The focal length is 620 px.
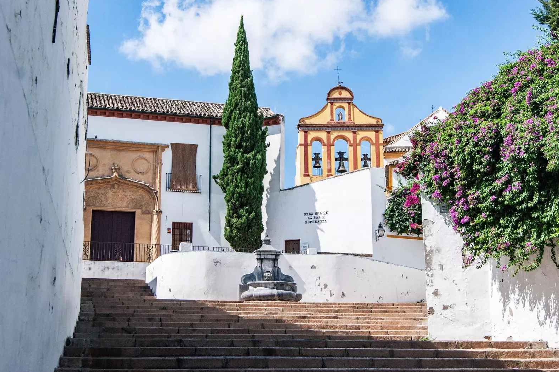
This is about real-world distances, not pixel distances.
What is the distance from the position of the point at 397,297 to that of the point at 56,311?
584 inches

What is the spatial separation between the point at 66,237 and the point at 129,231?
60.1ft

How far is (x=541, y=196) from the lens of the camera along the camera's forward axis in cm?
848

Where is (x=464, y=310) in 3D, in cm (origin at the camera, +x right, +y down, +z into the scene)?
(291, 195, 971)

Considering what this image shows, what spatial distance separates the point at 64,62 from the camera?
514 centimetres

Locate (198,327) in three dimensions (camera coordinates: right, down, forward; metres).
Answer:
(-1.31, 2.30, 10.05)

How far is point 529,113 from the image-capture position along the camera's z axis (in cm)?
887

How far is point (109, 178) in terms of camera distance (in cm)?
2400

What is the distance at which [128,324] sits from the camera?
32.4 ft

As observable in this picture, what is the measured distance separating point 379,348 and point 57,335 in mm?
4567

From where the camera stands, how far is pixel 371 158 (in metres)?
26.6

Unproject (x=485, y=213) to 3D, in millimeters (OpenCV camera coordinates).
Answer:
(3069, 413, 9204)

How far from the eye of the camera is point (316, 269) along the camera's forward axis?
18.0 metres

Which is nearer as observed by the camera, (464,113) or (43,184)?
(43,184)

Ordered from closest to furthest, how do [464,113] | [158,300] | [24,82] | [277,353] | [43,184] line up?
1. [24,82]
2. [43,184]
3. [277,353]
4. [464,113]
5. [158,300]

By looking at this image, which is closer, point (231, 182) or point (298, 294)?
point (298, 294)

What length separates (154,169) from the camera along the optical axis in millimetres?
24730

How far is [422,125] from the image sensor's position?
34.4 ft

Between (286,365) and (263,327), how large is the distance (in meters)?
2.88

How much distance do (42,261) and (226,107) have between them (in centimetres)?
2070

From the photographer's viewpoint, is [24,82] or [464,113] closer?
[24,82]

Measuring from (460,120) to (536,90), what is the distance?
1.26 meters

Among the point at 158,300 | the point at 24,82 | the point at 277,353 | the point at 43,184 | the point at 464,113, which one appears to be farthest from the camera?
the point at 158,300
